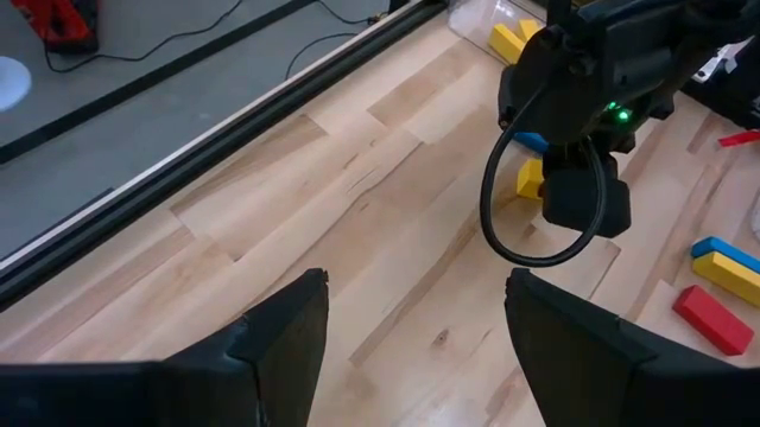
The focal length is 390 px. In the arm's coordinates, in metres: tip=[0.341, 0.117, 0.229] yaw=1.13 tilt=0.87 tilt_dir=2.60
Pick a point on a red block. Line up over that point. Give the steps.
Red block: pixel (708, 316)
Spot straight below the gripper: (362, 382)
Error right in the picture ≈ 0.320 m
Error up in the picture ≈ 0.058 m
Picture right, in the arm's axes = (cos(yaw), sin(yaw)) = (cos(1.13), sin(1.13)) = (0.427, 0.904)
Picture up, in the arm's axes = (-sin(yaw), cos(yaw)) = (-0.904, 0.427)
Move = error right * picture right + error up * picture up = 0.320 * (0.427, 0.904) + 0.058 * (-0.904, 0.427) = (0.084, 0.314) m
Target = tip + move = (0.341, 0.117) + (0.084, 0.314) = (0.425, 0.431) m
Distance to move = sqrt(0.084^2 + 0.314^2) = 0.325 m
Lined up before the move (within 0.02 m)? 0.325 >= 0.02, so no
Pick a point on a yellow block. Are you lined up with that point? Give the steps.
Yellow block: pixel (716, 267)
Spot straight below the gripper: (362, 382)
Error right in the picture ≈ 0.341 m
Error up in the picture ≈ 0.103 m
Picture right, in the arm's axes = (cos(yaw), sin(yaw)) = (cos(1.13), sin(1.13)) = (0.427, 0.904)
Picture up, in the arm's axes = (-sin(yaw), cos(yaw)) = (-0.904, 0.427)
Move = error right * picture right + error up * picture up = 0.341 * (0.427, 0.904) + 0.103 * (-0.904, 0.427) = (0.052, 0.352) m
Target = tip + move = (0.341, 0.117) + (0.052, 0.352) = (0.393, 0.469) m
Distance to move = sqrt(0.052^2 + 0.352^2) = 0.356 m
Lined up (within 0.02 m)? 0.356 >= 0.02, so no
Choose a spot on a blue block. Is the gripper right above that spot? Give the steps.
Blue block: pixel (708, 244)
Spot straight below the gripper: (362, 382)
Error right in the picture ≈ 0.342 m
Error up in the picture ≈ 0.127 m
Picture right, in the arm's axes = (cos(yaw), sin(yaw)) = (cos(1.13), sin(1.13)) = (0.427, 0.904)
Picture up, in the arm's axes = (-sin(yaw), cos(yaw)) = (-0.904, 0.427)
Move = error right * picture right + error up * picture up = 0.342 * (0.427, 0.904) + 0.127 * (-0.904, 0.427) = (0.031, 0.363) m
Target = tip + move = (0.341, 0.117) + (0.031, 0.363) = (0.372, 0.480) m
Distance to move = sqrt(0.031^2 + 0.363^2) = 0.364 m
Lined up (within 0.02 m)? 0.364 >= 0.02, so no
